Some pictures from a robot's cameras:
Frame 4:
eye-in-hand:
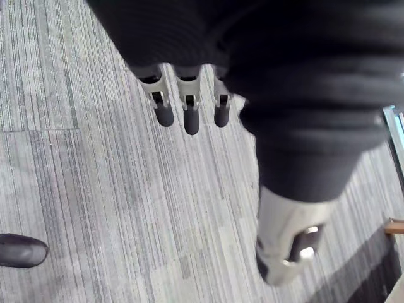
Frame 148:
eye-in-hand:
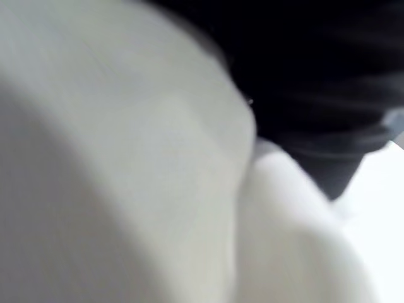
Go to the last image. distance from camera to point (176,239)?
4.5 centimeters
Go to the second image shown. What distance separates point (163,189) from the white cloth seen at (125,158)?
1.2 centimeters
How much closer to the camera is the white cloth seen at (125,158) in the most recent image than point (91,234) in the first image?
45.4 centimeters
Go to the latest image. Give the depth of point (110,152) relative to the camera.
4.5 centimeters
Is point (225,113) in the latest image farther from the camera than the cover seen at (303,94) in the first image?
yep
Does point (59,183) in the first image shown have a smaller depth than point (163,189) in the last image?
nope
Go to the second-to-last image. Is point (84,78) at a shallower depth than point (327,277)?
yep
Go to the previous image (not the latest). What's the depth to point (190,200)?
66.5 centimeters
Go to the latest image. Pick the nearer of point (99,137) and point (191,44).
point (99,137)
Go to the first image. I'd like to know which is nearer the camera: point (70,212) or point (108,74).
point (70,212)
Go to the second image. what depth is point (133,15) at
6.3 centimeters
